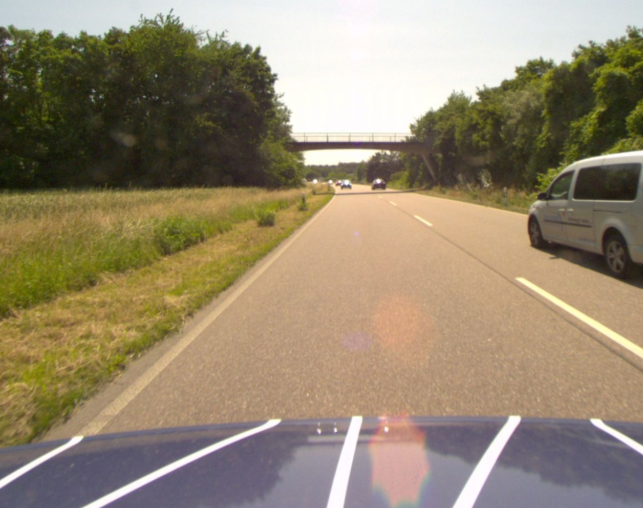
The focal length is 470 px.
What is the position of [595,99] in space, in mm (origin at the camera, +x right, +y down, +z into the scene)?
(13866, -7735, 21590)

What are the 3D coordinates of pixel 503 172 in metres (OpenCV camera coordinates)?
(13.39, -5.97, 32.61)

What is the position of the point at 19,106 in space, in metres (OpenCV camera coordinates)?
(-24.80, -12.34, 39.27)

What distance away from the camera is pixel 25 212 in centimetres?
1131

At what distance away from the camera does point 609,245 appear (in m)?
6.47

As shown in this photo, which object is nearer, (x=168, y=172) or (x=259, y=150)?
(x=168, y=172)

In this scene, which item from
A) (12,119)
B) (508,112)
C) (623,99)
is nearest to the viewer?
(623,99)

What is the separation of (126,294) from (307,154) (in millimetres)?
56586

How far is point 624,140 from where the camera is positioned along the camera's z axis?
19641mm

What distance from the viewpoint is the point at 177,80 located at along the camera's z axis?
3984cm

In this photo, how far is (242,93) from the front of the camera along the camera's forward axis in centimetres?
4417

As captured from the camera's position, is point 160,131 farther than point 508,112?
Yes

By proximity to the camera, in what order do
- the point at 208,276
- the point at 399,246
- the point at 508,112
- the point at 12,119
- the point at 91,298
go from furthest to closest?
the point at 12,119
the point at 508,112
the point at 399,246
the point at 208,276
the point at 91,298

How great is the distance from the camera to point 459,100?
59.2 metres

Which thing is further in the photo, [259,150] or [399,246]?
[259,150]

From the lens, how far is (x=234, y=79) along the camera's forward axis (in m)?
42.8

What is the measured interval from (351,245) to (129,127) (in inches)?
1386

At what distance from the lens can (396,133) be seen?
169 ft

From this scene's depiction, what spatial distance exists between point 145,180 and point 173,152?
4031 millimetres

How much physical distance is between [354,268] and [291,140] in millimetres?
53855

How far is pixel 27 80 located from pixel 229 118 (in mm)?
17312

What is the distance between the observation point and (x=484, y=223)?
50.4 ft

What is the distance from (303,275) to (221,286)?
154 cm
